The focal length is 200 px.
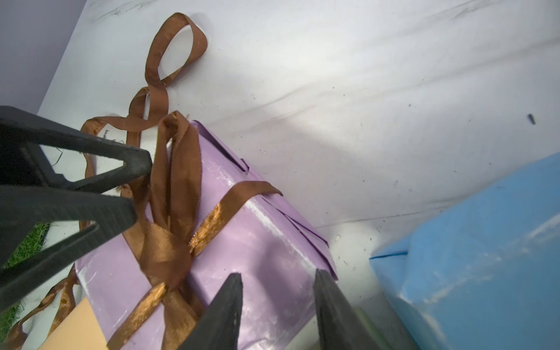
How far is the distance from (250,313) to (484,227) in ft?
0.39

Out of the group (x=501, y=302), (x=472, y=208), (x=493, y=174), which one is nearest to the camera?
(x=501, y=302)

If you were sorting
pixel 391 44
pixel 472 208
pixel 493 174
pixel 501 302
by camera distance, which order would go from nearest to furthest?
1. pixel 501 302
2. pixel 472 208
3. pixel 493 174
4. pixel 391 44

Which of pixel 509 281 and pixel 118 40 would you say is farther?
pixel 118 40

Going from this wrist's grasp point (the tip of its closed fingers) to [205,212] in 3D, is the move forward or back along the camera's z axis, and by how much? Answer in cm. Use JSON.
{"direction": "forward", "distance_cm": 2.6}

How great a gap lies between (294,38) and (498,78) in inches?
7.06

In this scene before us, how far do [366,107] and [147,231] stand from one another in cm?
19.3

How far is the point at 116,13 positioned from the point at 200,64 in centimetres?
23.5

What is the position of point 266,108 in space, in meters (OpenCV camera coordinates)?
(-0.011, -0.064, 0.212)

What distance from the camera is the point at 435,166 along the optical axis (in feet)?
0.51

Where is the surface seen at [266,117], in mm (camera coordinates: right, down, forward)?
(-11, -54, 210)

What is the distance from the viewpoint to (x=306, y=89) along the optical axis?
201mm

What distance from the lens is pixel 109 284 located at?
135mm

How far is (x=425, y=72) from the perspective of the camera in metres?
0.17

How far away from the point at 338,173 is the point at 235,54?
0.18 metres

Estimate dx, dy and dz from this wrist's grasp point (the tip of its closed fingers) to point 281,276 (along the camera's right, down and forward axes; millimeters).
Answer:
(2, 0, 6)

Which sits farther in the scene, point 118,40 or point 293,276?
point 118,40

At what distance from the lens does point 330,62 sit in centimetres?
19.8

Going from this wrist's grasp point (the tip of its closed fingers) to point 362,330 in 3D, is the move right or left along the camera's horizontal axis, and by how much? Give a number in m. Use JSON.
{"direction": "right", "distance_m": 0.026}

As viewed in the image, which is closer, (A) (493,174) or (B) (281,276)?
(B) (281,276)

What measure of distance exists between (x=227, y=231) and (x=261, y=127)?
0.12m

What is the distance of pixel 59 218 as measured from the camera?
0.275ft

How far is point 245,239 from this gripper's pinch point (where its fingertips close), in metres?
0.03

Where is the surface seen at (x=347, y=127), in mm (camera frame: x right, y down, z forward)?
(65, -38, 181)

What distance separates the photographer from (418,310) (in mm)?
82

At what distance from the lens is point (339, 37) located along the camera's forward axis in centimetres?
20.0

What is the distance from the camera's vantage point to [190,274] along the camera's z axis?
11.7 cm
